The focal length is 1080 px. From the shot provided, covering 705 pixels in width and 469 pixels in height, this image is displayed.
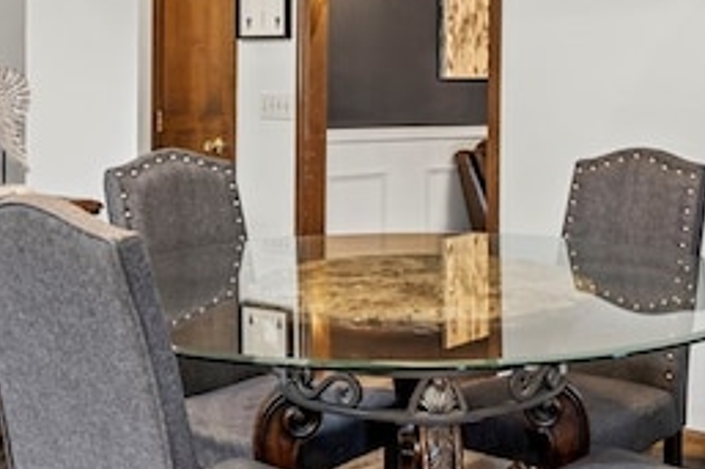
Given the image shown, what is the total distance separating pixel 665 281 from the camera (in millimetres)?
2398

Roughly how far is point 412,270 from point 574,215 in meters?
0.76

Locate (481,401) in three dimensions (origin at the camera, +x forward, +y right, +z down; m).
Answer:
(2.16, 0.26, 0.32)

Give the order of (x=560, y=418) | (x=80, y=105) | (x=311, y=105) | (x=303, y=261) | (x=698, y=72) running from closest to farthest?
(x=560, y=418)
(x=303, y=261)
(x=698, y=72)
(x=311, y=105)
(x=80, y=105)

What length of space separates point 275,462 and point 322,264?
554 mm

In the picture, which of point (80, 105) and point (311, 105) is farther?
point (80, 105)

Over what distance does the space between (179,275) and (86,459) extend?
38.8 inches

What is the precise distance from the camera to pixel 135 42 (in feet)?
18.2

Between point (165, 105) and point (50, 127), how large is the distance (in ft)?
3.65

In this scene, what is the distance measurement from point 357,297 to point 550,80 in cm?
195

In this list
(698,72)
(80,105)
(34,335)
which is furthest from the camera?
(80,105)

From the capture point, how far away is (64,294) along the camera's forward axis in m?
1.44

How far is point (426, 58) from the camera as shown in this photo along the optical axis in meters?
5.73

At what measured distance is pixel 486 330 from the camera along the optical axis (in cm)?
190

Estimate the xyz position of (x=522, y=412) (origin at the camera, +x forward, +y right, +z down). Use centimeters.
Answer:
(224, 35, 36)

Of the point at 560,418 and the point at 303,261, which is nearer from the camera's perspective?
the point at 560,418

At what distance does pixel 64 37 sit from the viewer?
6.17 metres

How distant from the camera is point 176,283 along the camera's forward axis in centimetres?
239

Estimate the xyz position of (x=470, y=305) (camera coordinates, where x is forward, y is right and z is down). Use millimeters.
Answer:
(2119, 233, 136)

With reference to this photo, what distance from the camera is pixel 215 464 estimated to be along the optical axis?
2.25m

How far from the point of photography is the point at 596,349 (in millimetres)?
1748

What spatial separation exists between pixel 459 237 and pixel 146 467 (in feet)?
5.90

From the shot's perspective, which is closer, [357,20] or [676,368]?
[676,368]
